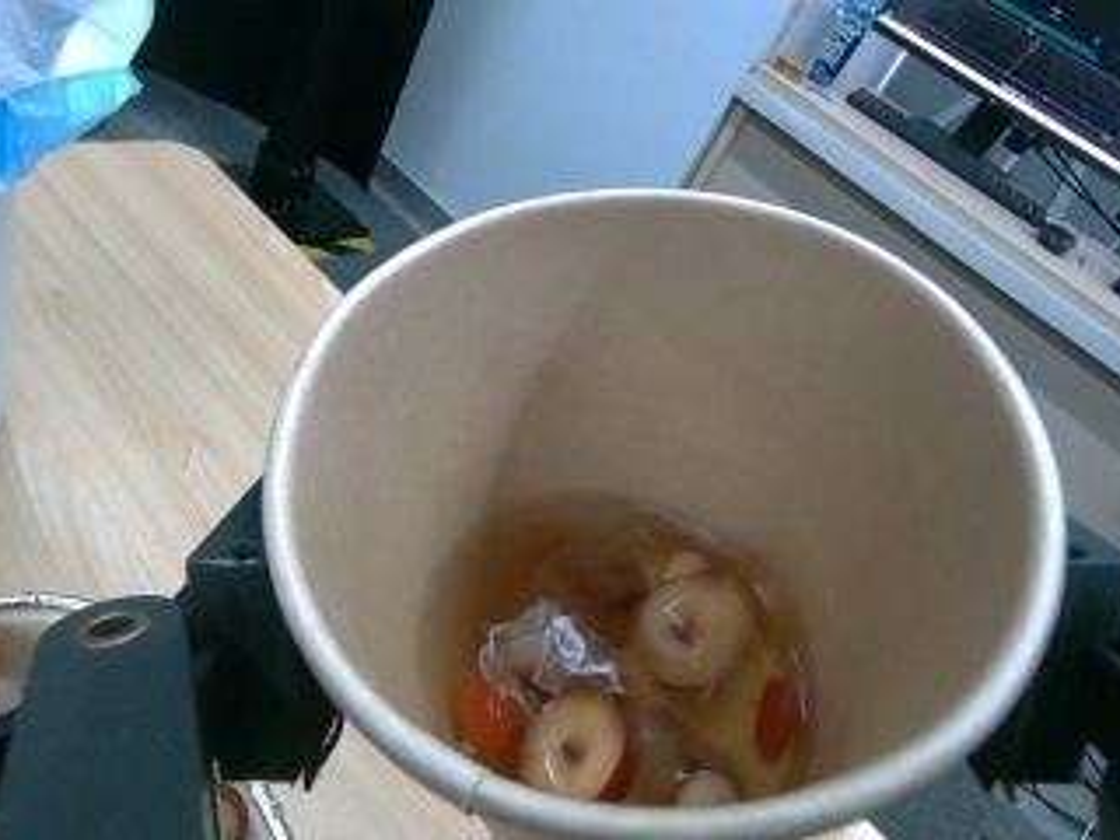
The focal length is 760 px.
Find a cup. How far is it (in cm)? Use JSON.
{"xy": [666, 348], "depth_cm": 11.7}
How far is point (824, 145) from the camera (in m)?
1.286
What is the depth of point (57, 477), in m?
0.377
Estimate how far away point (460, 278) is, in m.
0.095
